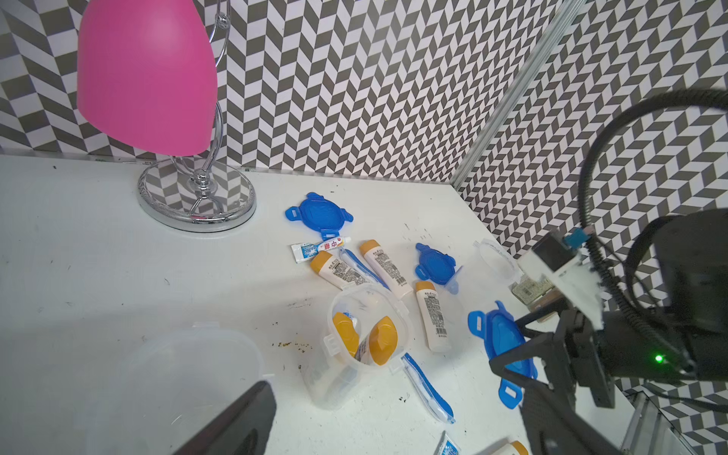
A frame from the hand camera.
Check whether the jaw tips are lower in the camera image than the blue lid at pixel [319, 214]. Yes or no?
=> Yes.
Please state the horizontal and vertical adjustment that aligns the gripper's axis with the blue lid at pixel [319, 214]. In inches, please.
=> In the gripper's own frame, pointing the fingers straight at the blue lid at pixel [319, 214] calls for a shift of 5.0 in to the left and 3.3 in down.
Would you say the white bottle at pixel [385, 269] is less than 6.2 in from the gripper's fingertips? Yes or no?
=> no
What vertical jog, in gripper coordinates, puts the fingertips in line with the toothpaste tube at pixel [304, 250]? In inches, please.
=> The up/down offset of the toothpaste tube at pixel [304, 250] from the tool axis, in gripper coordinates, is 4.3 in down.
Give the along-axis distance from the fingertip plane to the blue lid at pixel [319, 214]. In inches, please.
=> Along the gripper's pointing direction, the blue lid at pixel [319, 214] lies ahead of the fingertips by 15.6 in.
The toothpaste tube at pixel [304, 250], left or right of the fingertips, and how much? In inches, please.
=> The lateral offset of the toothpaste tube at pixel [304, 250] from the gripper fingertips is 5.3 in to the left.
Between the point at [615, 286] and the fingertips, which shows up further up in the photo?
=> The point at [615, 286] is further up in the photo.
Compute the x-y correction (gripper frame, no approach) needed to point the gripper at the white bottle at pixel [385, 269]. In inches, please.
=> The in-plane displacement from the gripper axis to the white bottle at pixel [385, 269] amounts to 0.1 in to the left and 6.1 in down.
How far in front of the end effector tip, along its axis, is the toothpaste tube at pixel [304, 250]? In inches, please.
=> Along the tool axis, the toothpaste tube at pixel [304, 250] sits beyond the tool tip by 12.0 in.
